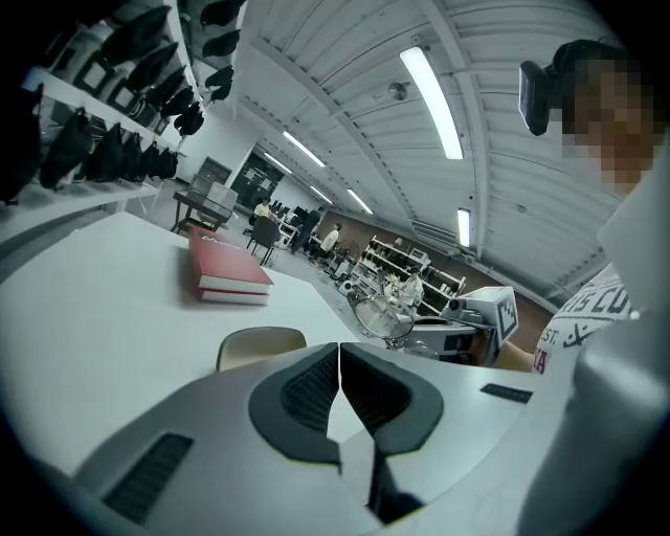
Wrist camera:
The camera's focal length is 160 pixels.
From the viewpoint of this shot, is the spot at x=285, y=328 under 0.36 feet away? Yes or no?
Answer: No.
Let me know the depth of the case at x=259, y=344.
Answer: 0.7 feet.
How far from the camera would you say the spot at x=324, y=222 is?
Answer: 17.3 feet.
